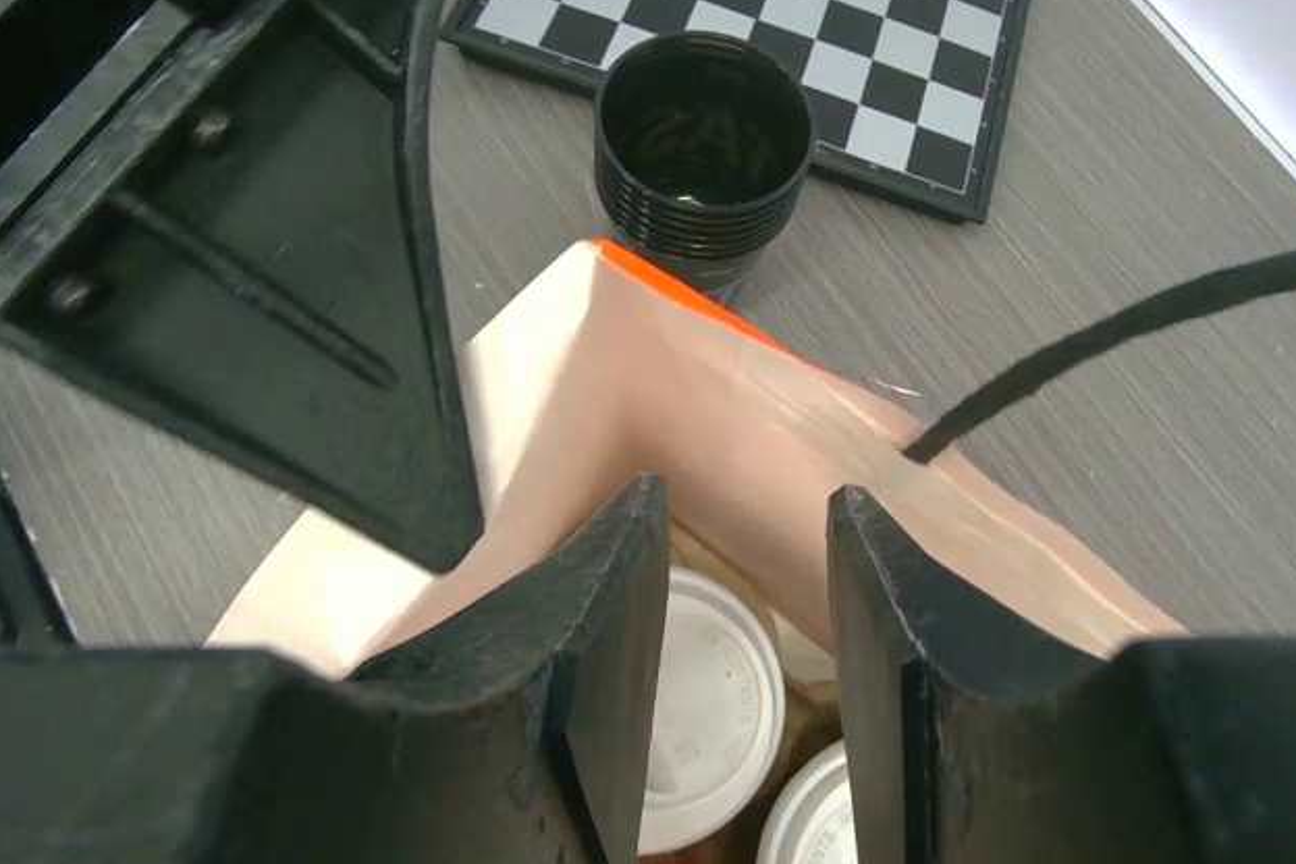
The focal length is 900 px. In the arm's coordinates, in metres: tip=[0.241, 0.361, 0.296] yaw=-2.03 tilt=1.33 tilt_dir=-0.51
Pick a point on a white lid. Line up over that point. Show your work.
White lid: pixel (721, 700)
Where the gripper would land: (643, 706)
Error right in the image ~ 0.017 m
Error up in the image ~ -0.014 m
Image right, in the arm's axes = (cos(yaw), sin(yaw)) = (cos(-2.03), sin(-2.03)) = (-0.443, -0.896)
Image up, in the arm's axes = (-sin(yaw), cos(yaw)) = (0.896, -0.443)
Move = error right * image right + error up * image up = 0.017 * (-0.443, -0.896) + (-0.014) * (0.896, -0.443) = (-0.020, -0.009) m
Target = tip + move = (0.241, 0.361) + (-0.020, -0.009) = (0.221, 0.352) m
Distance to move = sqrt((-0.020)**2 + (-0.009)**2) = 0.022 m
Lined up before moving (within 0.02 m)? 0.022 >= 0.02, so no
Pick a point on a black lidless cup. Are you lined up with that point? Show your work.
Black lidless cup: pixel (705, 119)
Where the gripper would land: (643, 706)
Error right in the image ~ 0.009 m
Error up in the image ~ 0.245 m
Image right, in the arm's axes = (cos(yaw), sin(yaw)) = (cos(-2.03), sin(-2.03)) = (-0.443, -0.896)
Image up, in the arm's axes = (-sin(yaw), cos(yaw)) = (0.896, -0.443)
Move = error right * image right + error up * image up = 0.009 * (-0.443, -0.896) + 0.245 * (0.896, -0.443) = (0.216, -0.117) m
Target = tip + move = (0.241, 0.361) + (0.216, -0.117) = (0.457, 0.244) m
Distance to move = sqrt(0.216**2 + (-0.117)**2) = 0.246 m
Lined up (within 0.02 m)? 0.246 >= 0.02, so no
